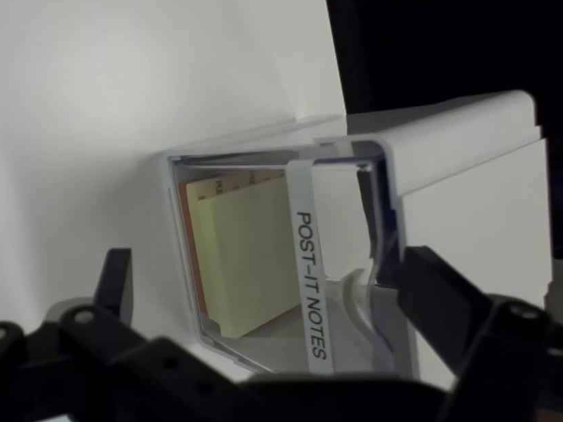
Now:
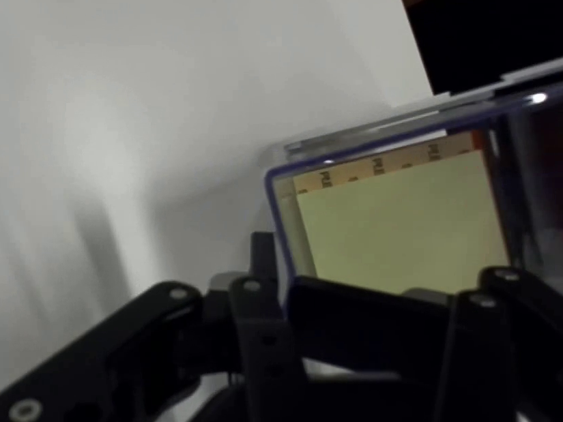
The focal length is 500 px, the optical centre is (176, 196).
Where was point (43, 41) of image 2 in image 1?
out of view
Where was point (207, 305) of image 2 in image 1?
on the gripper
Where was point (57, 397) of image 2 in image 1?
on the gripper
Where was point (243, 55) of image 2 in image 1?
out of view
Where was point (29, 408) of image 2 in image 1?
on the gripper
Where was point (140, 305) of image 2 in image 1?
on the gripper
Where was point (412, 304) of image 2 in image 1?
on the gripper
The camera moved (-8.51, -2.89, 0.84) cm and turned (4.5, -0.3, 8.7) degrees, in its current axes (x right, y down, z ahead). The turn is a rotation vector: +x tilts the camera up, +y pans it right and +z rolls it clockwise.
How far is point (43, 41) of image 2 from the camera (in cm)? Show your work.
Match in image 1: out of view, so can't triangulate
Estimated depth ≈ 18.5 cm
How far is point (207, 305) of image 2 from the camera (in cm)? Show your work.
Match in image 1: it moves with the camera, so can't triangulate
Estimated depth ≈ 12.8 cm
